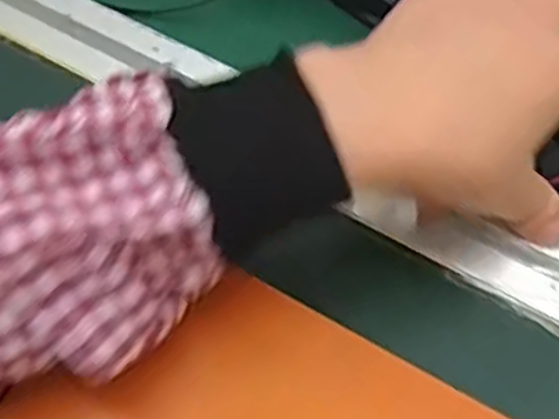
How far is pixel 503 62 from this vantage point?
29.8 cm

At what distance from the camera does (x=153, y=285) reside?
0.925ft

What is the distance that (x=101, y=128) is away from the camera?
255 mm

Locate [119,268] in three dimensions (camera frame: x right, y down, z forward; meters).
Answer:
(-0.050, 0.018, 0.262)

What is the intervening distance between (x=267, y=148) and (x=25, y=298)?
0.091m

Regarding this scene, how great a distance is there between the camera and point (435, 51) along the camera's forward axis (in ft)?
0.968

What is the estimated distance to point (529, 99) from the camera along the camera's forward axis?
305 millimetres

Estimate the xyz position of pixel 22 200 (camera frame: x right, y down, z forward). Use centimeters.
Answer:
(-7.8, -0.3, 25.3)

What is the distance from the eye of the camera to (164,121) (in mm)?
264

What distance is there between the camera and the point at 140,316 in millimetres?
275

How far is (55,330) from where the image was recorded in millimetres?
265

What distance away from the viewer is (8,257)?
9.70 inches

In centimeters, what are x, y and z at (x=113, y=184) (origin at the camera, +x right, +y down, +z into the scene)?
(-5.2, -0.8, 26.1)

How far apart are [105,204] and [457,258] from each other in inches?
6.59
